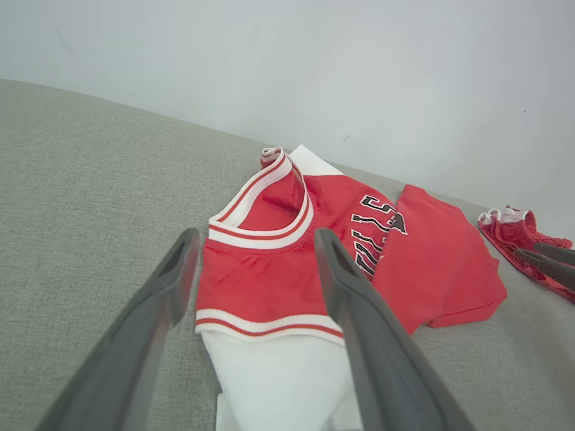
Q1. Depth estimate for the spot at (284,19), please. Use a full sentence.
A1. Relative to the camera, the spot at (284,19) sits at a depth of 0.487m.

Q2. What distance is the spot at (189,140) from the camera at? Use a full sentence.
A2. From the viewpoint of this photo, the spot at (189,140) is 0.354m away.

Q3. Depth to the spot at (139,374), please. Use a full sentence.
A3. The estimated depth of the spot at (139,374) from the camera is 0.058m.

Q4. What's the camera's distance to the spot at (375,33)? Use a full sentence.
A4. The distance from the camera to the spot at (375,33) comes out to 0.532m.

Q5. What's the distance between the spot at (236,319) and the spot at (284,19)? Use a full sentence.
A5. The distance separating the spot at (236,319) and the spot at (284,19) is roughly 0.500m.

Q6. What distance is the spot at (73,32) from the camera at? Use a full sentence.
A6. Along the camera's viewing axis, the spot at (73,32) is 0.428m out.

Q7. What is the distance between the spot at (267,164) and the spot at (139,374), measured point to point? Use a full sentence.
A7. distance from the spot at (267,164) to the spot at (139,374) is roughly 0.272m

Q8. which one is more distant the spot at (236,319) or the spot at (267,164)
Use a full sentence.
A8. As for the spot at (236,319) and the spot at (267,164), the farther away is the spot at (267,164).

